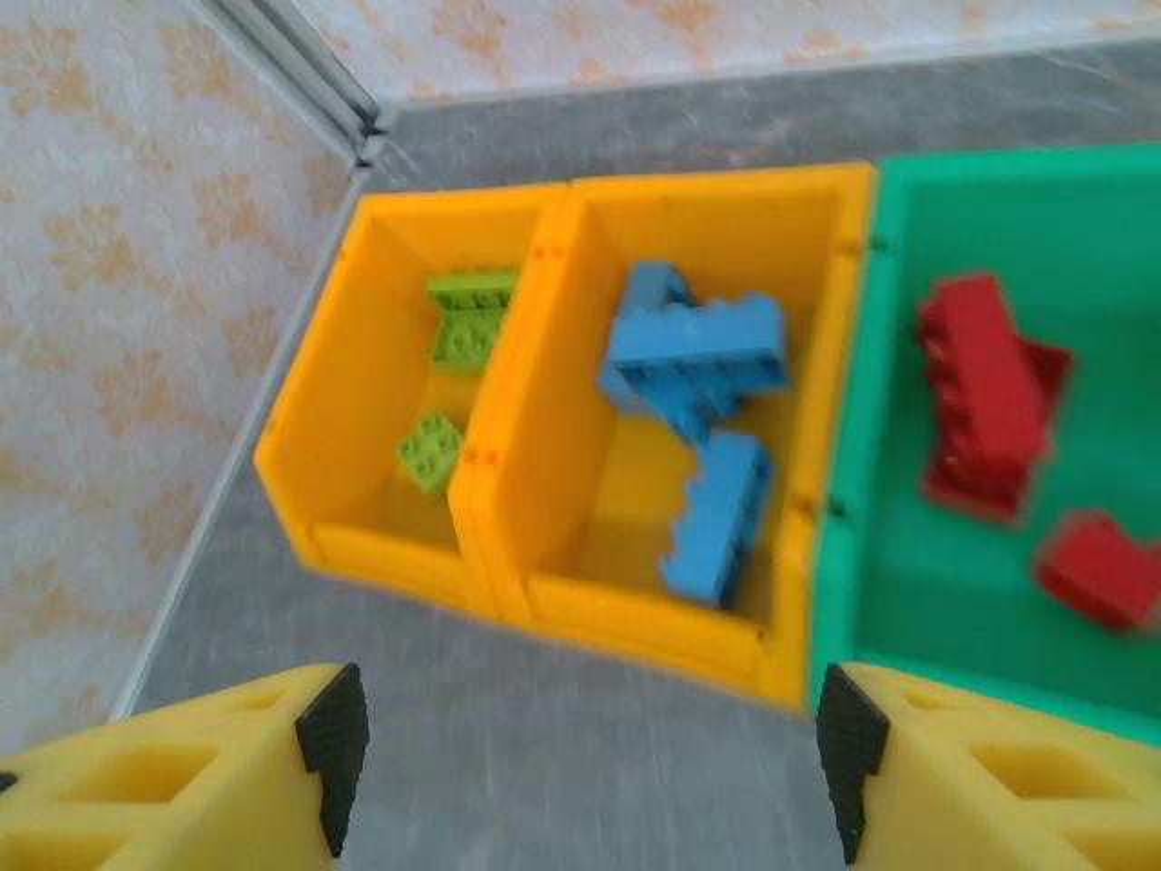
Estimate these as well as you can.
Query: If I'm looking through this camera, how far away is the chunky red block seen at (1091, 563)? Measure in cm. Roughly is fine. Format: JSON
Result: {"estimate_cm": 21}
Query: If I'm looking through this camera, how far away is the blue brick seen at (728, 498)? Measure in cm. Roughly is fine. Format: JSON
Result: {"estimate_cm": 26}
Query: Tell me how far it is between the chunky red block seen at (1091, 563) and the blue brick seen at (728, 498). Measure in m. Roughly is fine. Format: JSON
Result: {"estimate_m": 0.11}
